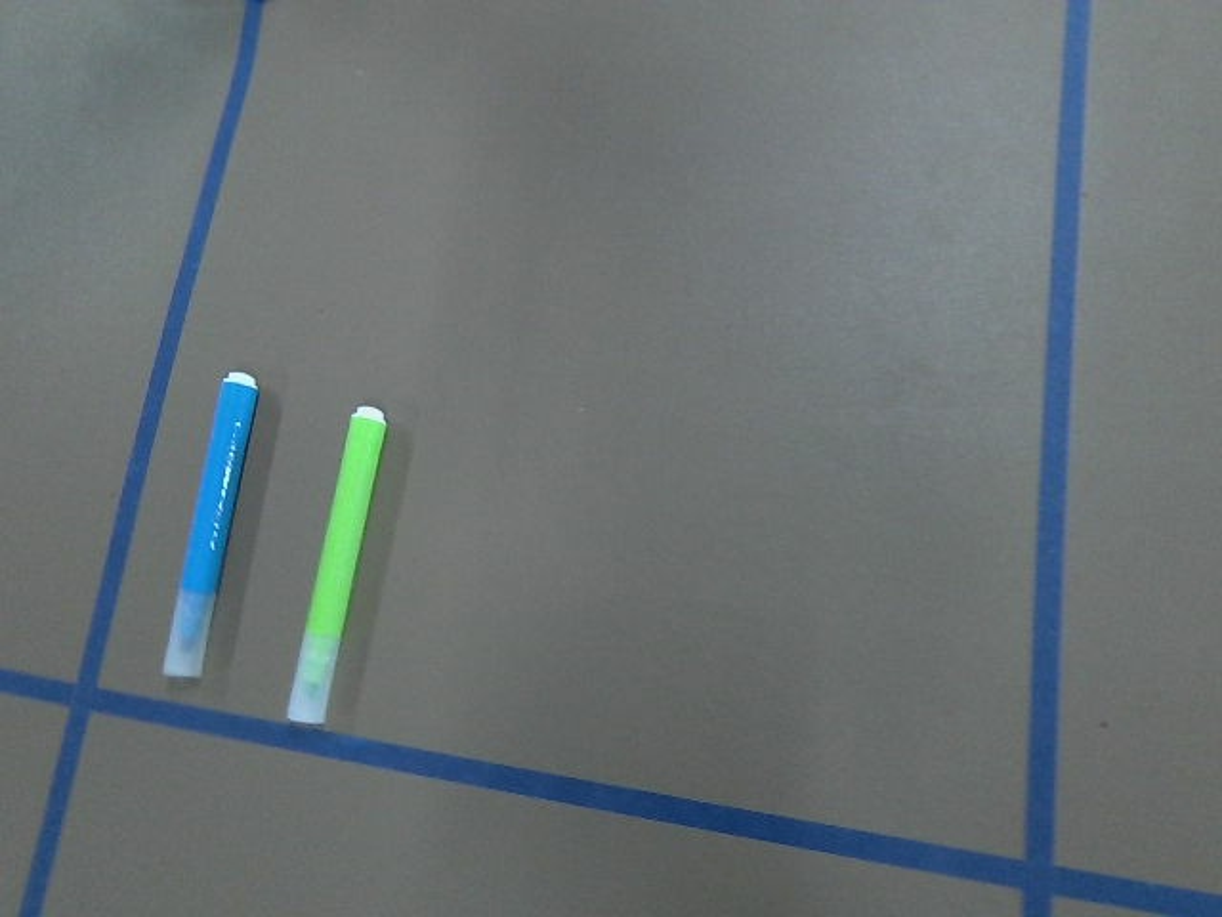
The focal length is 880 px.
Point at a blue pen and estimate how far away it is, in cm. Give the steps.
Position in the image: (239, 392)
Opposite edges: (180, 676), (242, 372)
Size in the image = √((242 - 180)² + (676 - 372)²) = 310 px
True size ≈ 13.5 cm
Distance = focal length · true size / size in the image = 880 · 13.5 / 310 = 38.3 cm
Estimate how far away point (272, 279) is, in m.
0.424
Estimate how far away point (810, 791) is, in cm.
33.6
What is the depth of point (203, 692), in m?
0.381
